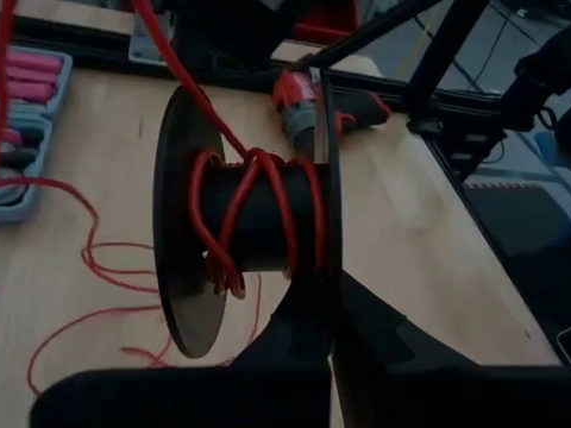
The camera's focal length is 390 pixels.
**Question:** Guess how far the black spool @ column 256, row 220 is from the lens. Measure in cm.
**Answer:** Roughly 10.9 cm

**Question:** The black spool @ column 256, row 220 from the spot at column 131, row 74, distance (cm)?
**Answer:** Roughly 49.1 cm

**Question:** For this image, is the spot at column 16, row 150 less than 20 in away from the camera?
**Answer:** Yes

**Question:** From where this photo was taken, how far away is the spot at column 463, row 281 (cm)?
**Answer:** Roughly 42.7 cm

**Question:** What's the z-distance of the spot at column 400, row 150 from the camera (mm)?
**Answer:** Roughly 575 mm

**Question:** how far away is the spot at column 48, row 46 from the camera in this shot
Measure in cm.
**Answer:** Roughly 48.6 cm

